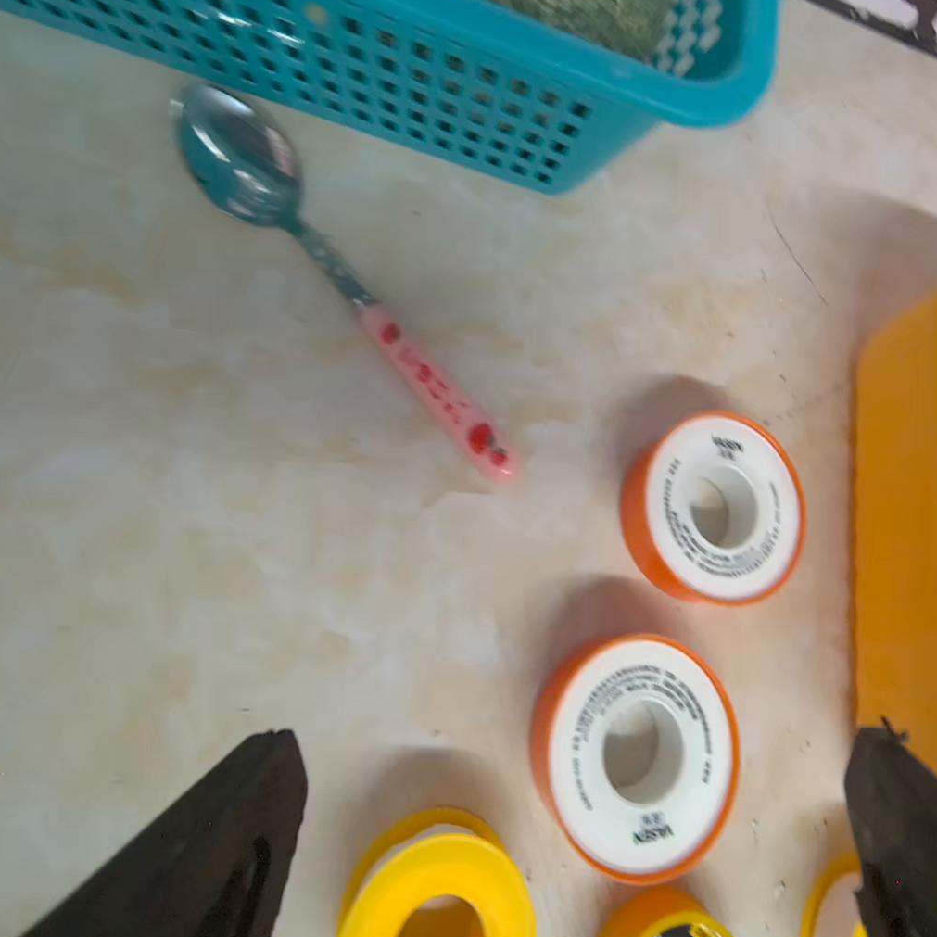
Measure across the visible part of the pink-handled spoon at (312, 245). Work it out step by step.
True size ≈ 17.3 cm
Opposite edges: (182, 89), (505, 476)
Size in the image = √((505 - 182)² + (476 - 89)²) = 504 px
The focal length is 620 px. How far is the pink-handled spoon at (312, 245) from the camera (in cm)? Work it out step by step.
Depth = focal length · true size / size in the image = 620 · 17.3 / 504 = 21.3 cm
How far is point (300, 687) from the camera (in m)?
0.20
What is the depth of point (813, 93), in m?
0.34
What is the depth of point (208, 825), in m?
0.07
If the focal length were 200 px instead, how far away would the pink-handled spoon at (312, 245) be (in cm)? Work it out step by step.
Depth = focal length · true size / size in the image = 200 · 17.3 / 504 = 6.9 cm
